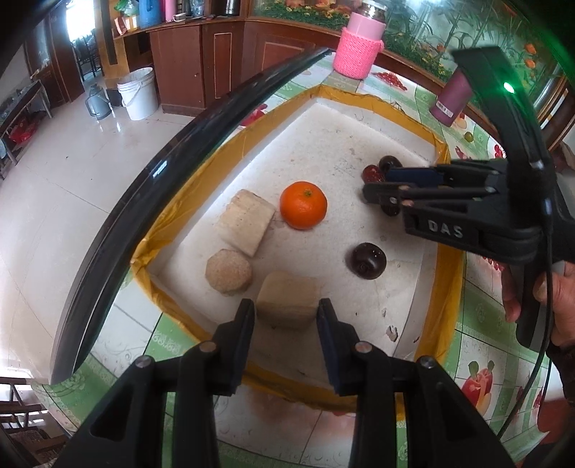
Given pixel [202, 104] and pixel [95, 232], return the one farther from the camera.
A. pixel [202, 104]
B. pixel [95, 232]
Answer:
A. pixel [202, 104]
Judge whether pixel [414, 210] lies more than 20 centimetres away from the camera.
A. Yes
B. No
Answer:
B. No
distance camera pixel [461, 206]
A. 1.9 centimetres
B. 0.9 centimetres
C. 4.0 centimetres
D. 8.4 centimetres
Answer:
D. 8.4 centimetres
What's the distance to pixel [459, 297] from the camera position?
A. 21.6 centimetres
B. 11.0 centimetres
Answer:
B. 11.0 centimetres
Which is farther away in this picture, pixel [444, 356] or pixel [263, 66]?
A. pixel [263, 66]
B. pixel [444, 356]
Answer:
A. pixel [263, 66]
How far do you reckon pixel [263, 66] is from pixel [444, 356]?
A. 246.9 centimetres
B. 419.4 centimetres
C. 145.3 centimetres
D. 712.6 centimetres
Answer:
C. 145.3 centimetres
